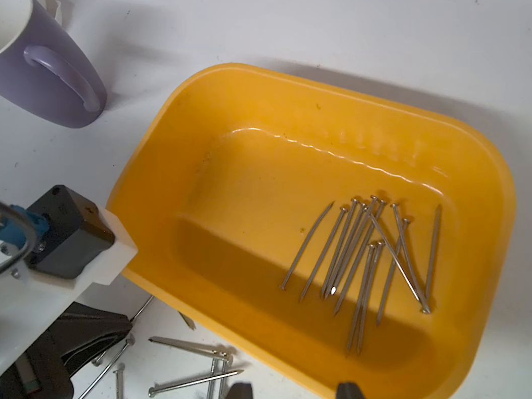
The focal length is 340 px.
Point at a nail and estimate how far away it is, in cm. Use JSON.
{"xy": [332, 201], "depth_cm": 26.9}
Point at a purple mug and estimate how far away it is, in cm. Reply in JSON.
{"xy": [12, 47], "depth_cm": 26.7}
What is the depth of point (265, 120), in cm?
29.3
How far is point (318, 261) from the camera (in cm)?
25.3
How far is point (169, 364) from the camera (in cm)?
25.5
